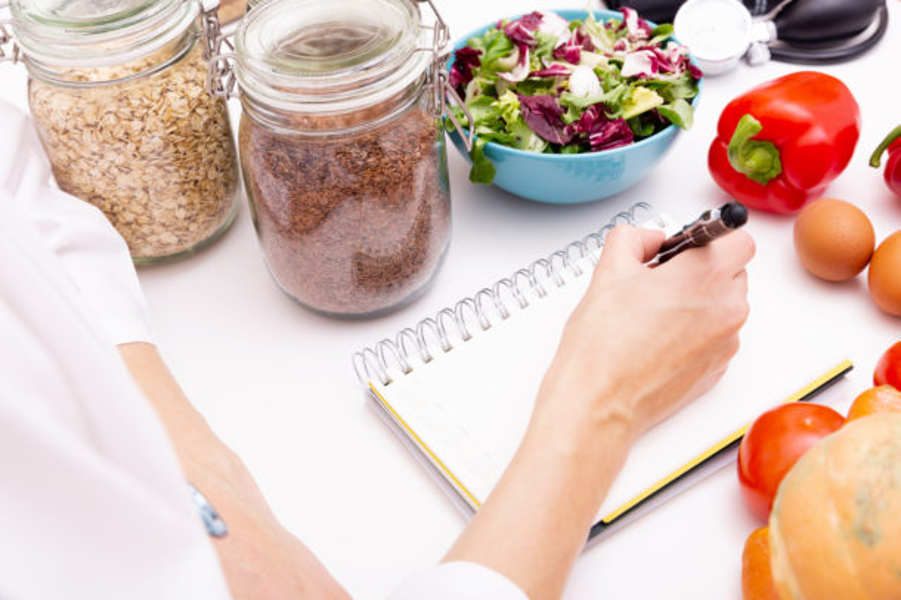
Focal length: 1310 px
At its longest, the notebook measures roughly 23.0cm.
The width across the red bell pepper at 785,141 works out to 8.6cm.
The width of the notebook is 13.7cm.
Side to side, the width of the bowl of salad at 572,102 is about 13.0cm.
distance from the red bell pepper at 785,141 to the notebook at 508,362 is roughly 20.7cm
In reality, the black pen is 1.2cm wide.
